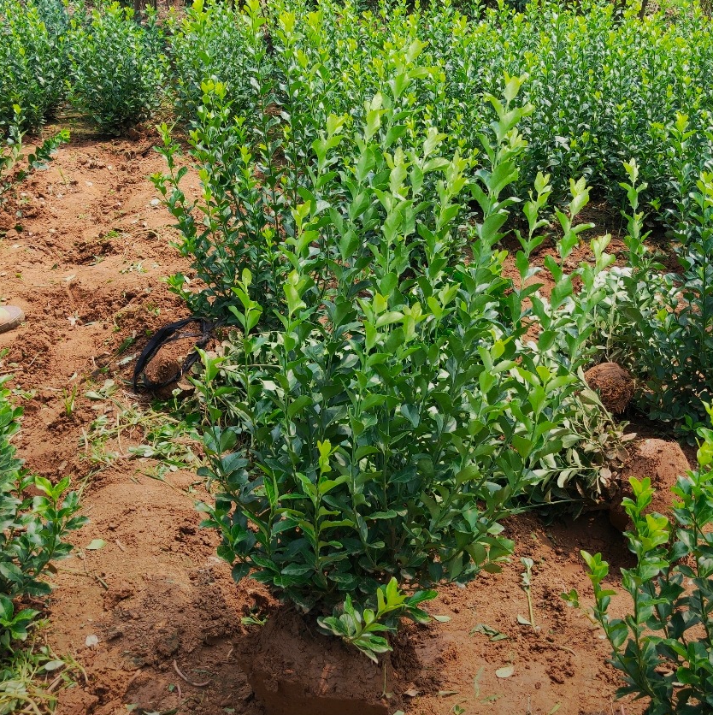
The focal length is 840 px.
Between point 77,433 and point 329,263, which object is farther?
point 77,433

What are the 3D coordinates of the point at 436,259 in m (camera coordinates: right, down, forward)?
(0.20, -0.25, 2.13)

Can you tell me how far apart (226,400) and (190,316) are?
1046mm

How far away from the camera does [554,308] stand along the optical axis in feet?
7.43

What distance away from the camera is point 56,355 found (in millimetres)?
3969

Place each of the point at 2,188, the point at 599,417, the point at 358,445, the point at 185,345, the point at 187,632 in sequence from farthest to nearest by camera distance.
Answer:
the point at 2,188 → the point at 185,345 → the point at 599,417 → the point at 187,632 → the point at 358,445

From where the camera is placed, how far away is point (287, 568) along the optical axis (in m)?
2.03

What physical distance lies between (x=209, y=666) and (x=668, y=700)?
47.3 inches

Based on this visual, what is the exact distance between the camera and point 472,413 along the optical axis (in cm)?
207

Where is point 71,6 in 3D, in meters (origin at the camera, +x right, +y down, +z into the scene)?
(-2.99, -3.69, 8.91)

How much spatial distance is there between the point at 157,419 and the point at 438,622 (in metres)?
1.51

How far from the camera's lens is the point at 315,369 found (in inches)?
83.2

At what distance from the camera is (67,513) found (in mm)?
2328

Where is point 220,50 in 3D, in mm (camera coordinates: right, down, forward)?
(-973, -2209, 6077)

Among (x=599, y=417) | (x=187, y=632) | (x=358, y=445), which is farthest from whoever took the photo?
(x=599, y=417)

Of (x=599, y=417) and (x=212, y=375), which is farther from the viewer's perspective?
(x=599, y=417)

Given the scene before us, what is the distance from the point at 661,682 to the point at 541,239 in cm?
112

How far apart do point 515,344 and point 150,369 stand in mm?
1929

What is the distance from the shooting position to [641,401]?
3.41 m

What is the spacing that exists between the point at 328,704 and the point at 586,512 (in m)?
1.39

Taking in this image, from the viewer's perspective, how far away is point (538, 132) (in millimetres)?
5204

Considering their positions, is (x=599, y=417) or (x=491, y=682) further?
(x=599, y=417)

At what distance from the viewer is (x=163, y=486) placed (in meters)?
3.07
